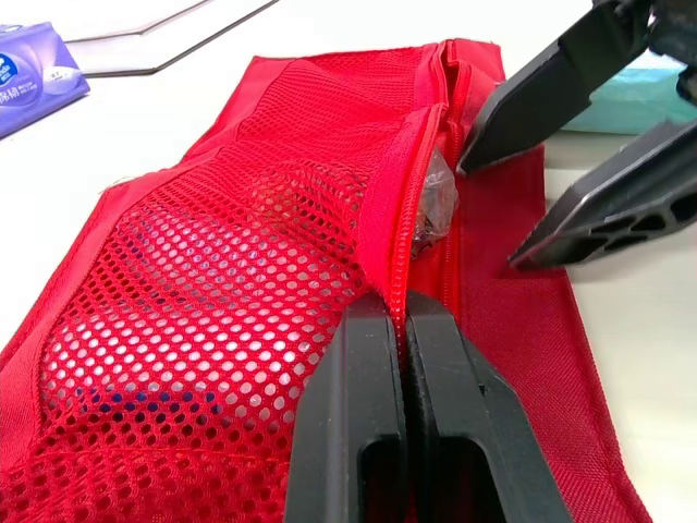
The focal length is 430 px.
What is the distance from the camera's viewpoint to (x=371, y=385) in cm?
6.1

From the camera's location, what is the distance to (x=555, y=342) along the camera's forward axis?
115 millimetres

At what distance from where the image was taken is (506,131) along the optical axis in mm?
156

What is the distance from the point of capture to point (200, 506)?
0.082m

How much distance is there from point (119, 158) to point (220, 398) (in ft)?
0.691

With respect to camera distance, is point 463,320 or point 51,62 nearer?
point 463,320

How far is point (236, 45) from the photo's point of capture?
16.26 inches

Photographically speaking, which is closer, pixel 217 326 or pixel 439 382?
pixel 439 382

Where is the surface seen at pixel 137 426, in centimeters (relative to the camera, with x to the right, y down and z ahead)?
(-4.8, 3.7, 9.6)

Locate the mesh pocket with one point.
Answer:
[217,274]

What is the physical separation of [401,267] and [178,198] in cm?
10.1

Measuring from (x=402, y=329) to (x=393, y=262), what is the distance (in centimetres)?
1.7

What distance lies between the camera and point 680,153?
0.098 metres

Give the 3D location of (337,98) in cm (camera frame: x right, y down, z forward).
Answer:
(-0.7, -7.9, 20.4)

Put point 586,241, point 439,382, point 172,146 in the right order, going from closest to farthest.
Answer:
1. point 439,382
2. point 586,241
3. point 172,146

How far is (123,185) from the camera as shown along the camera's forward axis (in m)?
0.188

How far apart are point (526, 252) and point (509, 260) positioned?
1.4 centimetres

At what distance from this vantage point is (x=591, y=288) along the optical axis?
122mm
